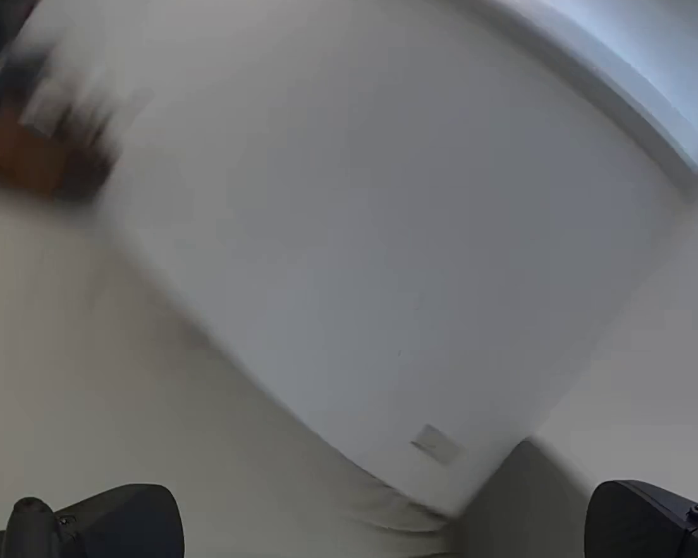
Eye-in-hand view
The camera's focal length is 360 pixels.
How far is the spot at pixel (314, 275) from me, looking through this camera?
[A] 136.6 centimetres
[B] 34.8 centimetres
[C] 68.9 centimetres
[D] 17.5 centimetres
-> [A]
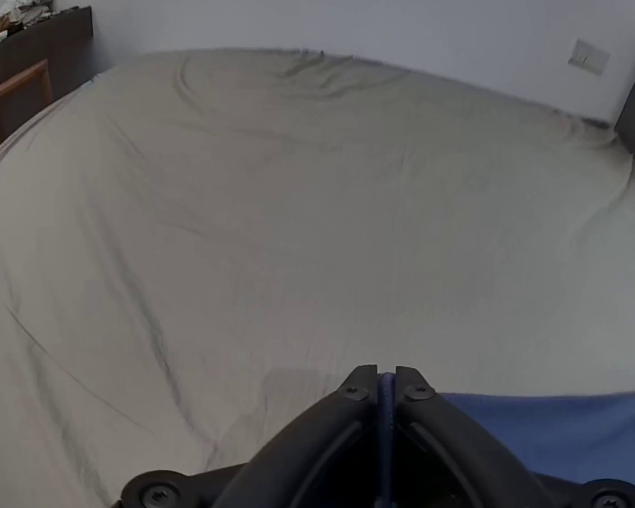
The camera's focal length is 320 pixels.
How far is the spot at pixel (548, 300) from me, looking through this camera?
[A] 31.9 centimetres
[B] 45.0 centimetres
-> [A]
